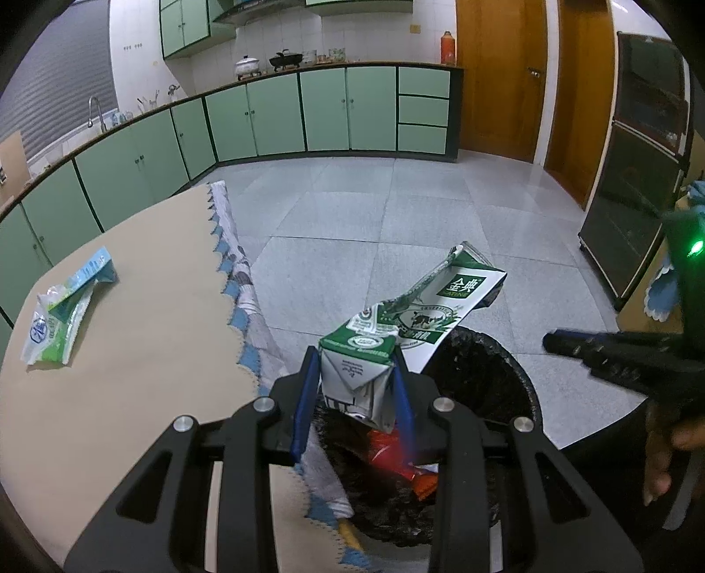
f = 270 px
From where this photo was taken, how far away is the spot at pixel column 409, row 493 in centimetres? Its depth is about 35 centimeters.
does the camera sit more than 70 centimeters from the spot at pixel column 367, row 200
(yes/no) Yes.
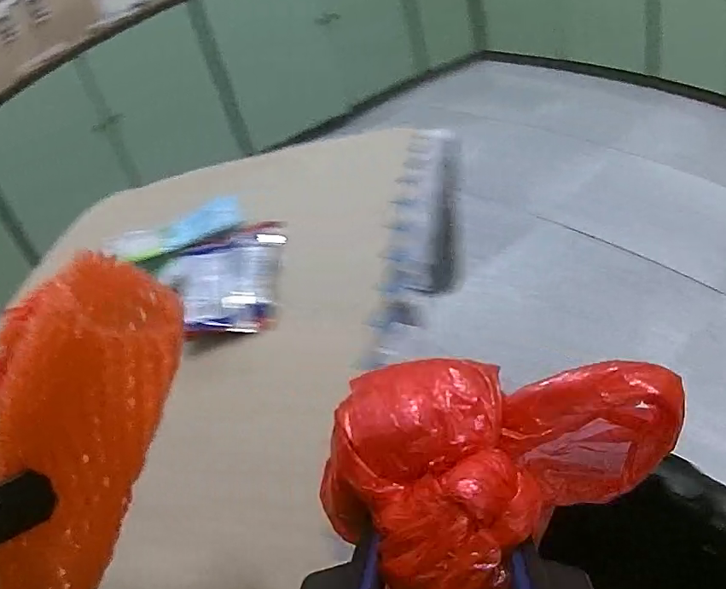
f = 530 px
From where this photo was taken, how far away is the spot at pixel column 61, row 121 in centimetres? Its depth is about 146 centimeters.
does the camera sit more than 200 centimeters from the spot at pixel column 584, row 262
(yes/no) No.
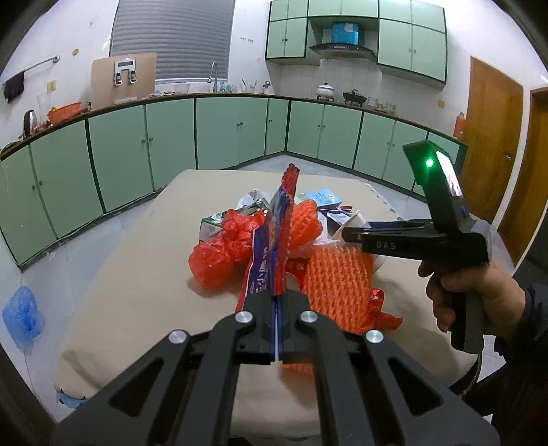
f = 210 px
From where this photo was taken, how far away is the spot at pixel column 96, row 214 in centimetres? Its depth is about 108 centimeters.
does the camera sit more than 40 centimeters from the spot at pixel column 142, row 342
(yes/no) No.
